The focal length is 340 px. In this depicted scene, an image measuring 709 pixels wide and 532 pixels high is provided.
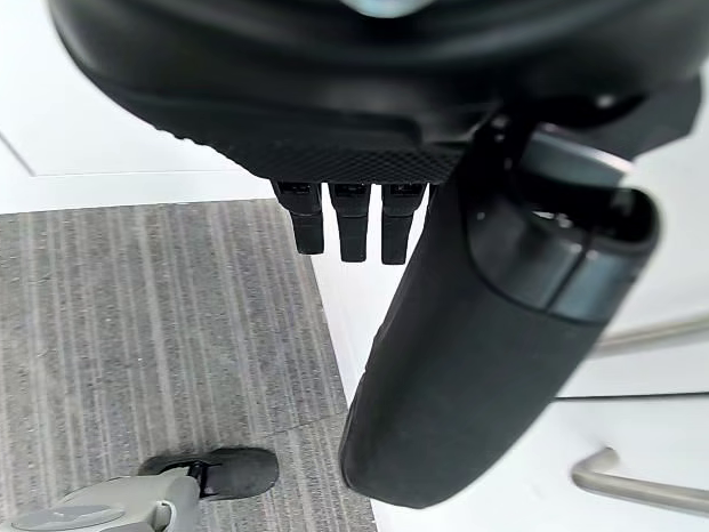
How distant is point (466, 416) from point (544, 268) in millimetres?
33

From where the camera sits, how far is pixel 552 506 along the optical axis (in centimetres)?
21.0

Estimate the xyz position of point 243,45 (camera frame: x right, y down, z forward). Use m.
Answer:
(-0.014, -0.028, 0.045)

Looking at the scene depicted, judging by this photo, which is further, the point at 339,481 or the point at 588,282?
the point at 339,481

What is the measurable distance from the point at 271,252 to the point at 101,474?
1.395ft

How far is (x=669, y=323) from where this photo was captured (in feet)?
0.461

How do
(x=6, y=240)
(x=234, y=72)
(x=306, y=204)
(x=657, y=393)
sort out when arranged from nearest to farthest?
(x=234, y=72), (x=306, y=204), (x=657, y=393), (x=6, y=240)

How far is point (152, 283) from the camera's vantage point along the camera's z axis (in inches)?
23.39

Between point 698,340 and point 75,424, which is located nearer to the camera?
point 698,340

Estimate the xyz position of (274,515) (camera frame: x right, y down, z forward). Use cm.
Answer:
(-12.7, 39.7, 52.9)

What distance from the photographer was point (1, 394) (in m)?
0.493

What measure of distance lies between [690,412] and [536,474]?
0.117 m

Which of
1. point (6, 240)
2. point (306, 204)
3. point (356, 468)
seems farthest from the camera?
point (6, 240)

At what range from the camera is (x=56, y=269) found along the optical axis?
56.5 centimetres

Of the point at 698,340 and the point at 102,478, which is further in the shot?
the point at 102,478

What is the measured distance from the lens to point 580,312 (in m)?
0.051

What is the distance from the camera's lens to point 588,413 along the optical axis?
180mm

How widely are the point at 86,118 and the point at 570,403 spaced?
1.871 feet

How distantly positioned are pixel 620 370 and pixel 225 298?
1.910 feet

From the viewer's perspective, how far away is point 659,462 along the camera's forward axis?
0.149 metres

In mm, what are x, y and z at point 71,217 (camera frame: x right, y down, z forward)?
(-469, -80, 594)

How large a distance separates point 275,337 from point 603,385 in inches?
20.78

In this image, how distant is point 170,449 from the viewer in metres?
0.524
